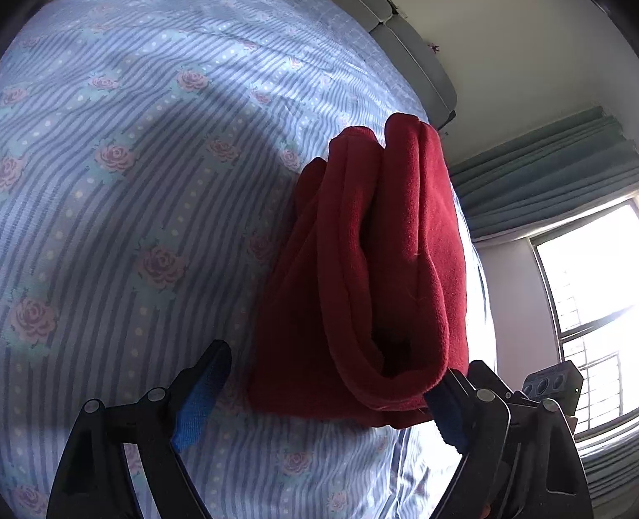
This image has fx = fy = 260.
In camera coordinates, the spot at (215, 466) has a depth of 8.8cm.
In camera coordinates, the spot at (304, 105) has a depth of 23.2cm.
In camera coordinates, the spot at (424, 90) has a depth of 140.1cm.
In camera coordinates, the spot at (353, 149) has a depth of 13.0cm.
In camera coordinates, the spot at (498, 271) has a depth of 158.4cm.
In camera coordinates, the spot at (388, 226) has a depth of 10.4cm.
